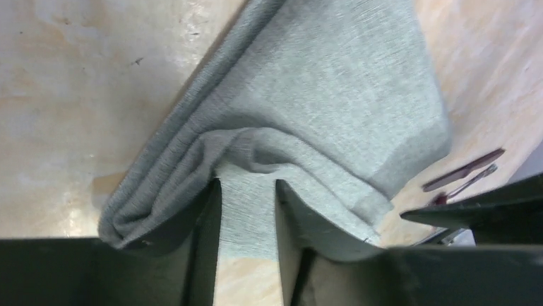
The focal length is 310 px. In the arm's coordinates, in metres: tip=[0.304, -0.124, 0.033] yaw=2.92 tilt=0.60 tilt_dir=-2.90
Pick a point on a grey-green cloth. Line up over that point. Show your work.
Grey-green cloth: pixel (311, 109)
Where the gripper would land: (238, 176)
Gap right in the image ≈ 0.049 m
Gap up in the image ≈ 0.023 m
Image right, in the arm's axes = (cos(yaw), sin(yaw)) = (cos(2.92), sin(2.92)) = (-0.976, 0.220)
Image up, in the arm's axes = (-sin(yaw), cos(yaw)) = (-0.220, -0.976)
Move = gap right × image right + gap up × image up = 0.049 × (-0.976, 0.220) + 0.023 × (-0.220, -0.976) = (-0.053, -0.012) m
Target = tip + move = (0.304, -0.124) + (-0.053, -0.012) = (0.251, -0.136) m
Distance to move = √((-0.053)² + (-0.012)²) = 0.054 m
Lined up already (within 0.02 m)? 0.054 ≥ 0.02, so no
